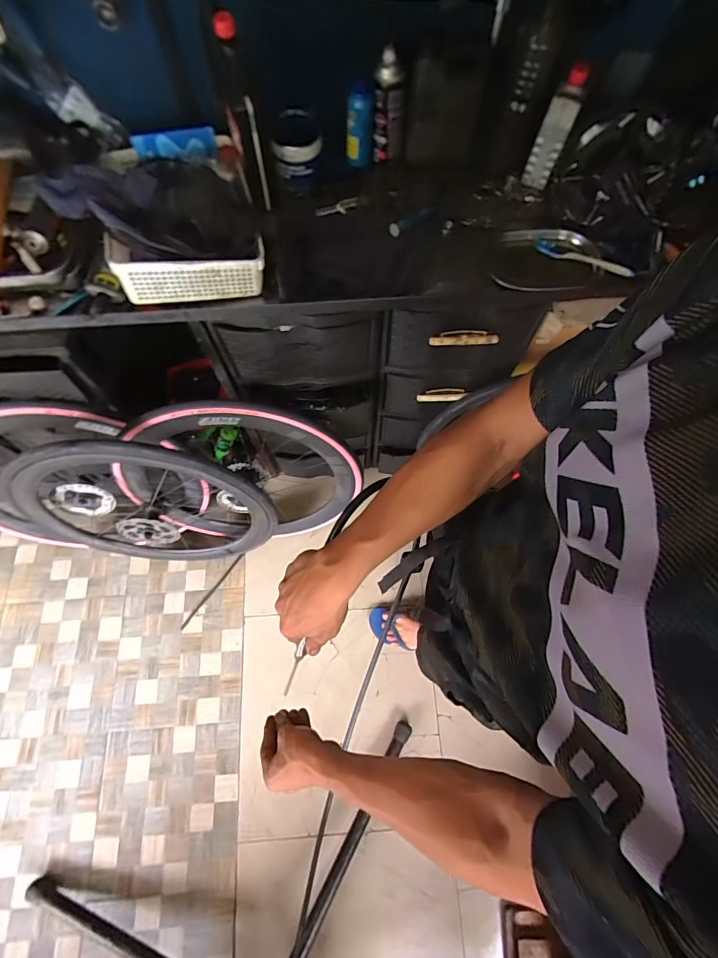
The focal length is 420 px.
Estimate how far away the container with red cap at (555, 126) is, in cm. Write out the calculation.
Opposite edges: (583, 62), (530, 188)
Real span: about 25.8 cm
Apparent span = sqrt((583 - 530)^2 + (188 - 62)^2) = 137 px
Depth = focal length * real span / apparent span = 420 * 25.8 / 137 = 79.1 cm
